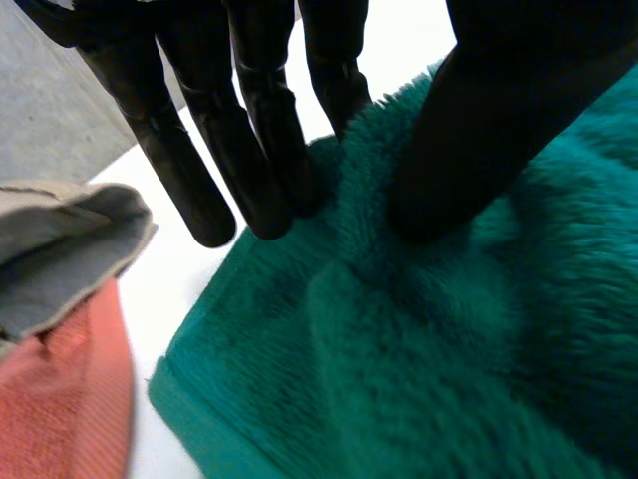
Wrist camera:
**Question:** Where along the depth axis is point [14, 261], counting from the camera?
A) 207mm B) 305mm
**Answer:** A)

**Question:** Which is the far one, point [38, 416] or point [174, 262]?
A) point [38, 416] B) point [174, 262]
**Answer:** B)

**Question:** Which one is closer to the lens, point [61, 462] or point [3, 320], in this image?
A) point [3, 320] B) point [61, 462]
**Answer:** B)

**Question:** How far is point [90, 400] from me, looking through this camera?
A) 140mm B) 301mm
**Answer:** A)

